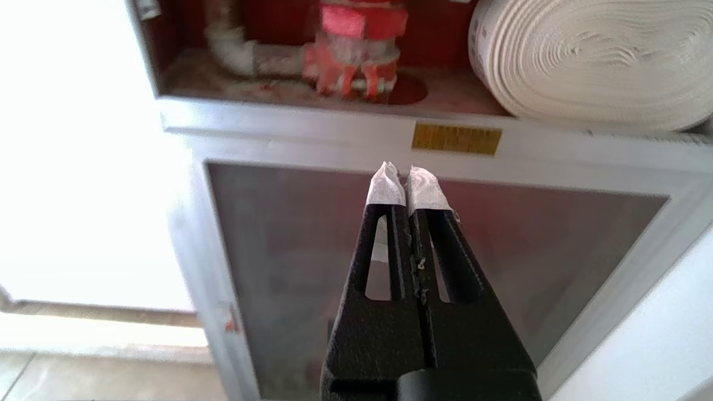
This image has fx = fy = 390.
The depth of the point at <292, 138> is 426 millimetres.
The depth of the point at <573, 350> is 687 millimetres.
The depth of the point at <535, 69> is 395 millimetres.
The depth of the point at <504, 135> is 404 millimetres.
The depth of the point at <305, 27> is 495 millimetres.
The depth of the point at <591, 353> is 688 millimetres.
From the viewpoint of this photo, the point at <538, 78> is 399 millimetres away.
